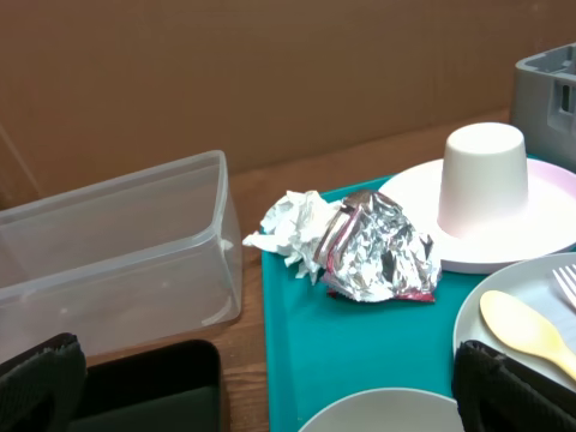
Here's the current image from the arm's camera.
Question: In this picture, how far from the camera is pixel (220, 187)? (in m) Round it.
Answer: Somewhere near 0.34m.

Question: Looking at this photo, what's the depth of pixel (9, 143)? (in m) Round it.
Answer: About 0.62m from the camera.

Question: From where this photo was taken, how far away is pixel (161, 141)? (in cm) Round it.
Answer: About 61cm from the camera.

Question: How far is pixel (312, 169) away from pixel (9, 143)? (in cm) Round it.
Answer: Roughly 50cm in a straight line.

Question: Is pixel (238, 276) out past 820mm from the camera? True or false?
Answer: False

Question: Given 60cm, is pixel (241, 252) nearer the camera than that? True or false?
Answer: True

